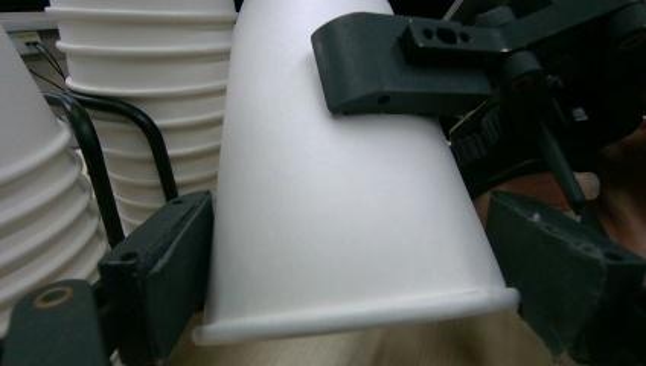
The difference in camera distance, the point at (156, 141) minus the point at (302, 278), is 7.5 centimeters.
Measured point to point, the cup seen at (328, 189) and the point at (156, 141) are 10.5 centimeters apart.
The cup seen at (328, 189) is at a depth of 7.8 centimeters.
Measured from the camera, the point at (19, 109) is 10.4 centimeters away.
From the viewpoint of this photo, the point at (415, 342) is 18.9 centimeters away.
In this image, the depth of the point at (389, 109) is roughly 8.6 centimeters.
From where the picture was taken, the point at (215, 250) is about 8.7 centimeters away.
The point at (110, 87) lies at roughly 14.2 centimeters from the camera.
